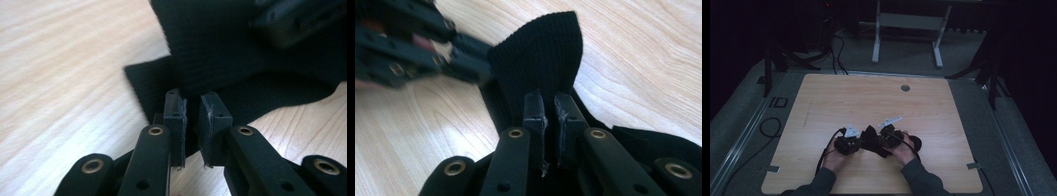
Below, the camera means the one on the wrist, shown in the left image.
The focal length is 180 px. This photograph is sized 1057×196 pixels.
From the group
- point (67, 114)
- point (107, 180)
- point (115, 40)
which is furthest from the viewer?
point (115, 40)

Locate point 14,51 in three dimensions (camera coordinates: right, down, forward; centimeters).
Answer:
(-12.3, -3.6, 13.6)

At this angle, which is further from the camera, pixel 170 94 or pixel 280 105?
pixel 280 105

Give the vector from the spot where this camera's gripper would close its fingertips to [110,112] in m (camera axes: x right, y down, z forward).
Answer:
(-0.051, 0.002, 0.005)

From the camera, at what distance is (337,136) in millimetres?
122

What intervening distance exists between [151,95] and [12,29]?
13.8 centimetres

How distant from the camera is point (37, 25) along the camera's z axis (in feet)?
0.491

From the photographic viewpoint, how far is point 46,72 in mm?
129

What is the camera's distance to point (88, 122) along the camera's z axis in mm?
114

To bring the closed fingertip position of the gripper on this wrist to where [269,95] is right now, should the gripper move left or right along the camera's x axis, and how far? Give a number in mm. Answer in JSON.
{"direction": "right", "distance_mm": 55}

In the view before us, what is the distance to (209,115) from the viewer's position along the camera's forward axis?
71mm

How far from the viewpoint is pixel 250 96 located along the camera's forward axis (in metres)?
0.109

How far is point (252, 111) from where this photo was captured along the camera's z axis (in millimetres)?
106

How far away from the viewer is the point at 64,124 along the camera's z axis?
4.43 inches

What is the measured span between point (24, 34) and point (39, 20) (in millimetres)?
19

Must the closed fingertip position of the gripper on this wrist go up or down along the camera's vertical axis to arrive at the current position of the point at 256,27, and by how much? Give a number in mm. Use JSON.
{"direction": "up", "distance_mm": 48}

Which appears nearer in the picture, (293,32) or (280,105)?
(293,32)

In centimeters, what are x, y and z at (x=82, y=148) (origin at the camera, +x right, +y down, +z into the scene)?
(-5.5, 3.0, 10.7)

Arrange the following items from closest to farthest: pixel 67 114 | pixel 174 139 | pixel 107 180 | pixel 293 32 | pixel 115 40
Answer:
pixel 107 180, pixel 174 139, pixel 293 32, pixel 67 114, pixel 115 40

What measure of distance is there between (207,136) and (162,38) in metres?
0.108

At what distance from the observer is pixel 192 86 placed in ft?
0.287

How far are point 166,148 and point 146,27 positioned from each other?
0.131 meters

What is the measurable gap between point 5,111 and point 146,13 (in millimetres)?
132

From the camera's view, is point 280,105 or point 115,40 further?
point 115,40

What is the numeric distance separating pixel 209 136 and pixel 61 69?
0.121 meters

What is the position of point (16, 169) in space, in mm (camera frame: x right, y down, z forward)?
(-88, 40, 99)

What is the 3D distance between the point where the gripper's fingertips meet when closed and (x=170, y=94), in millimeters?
29
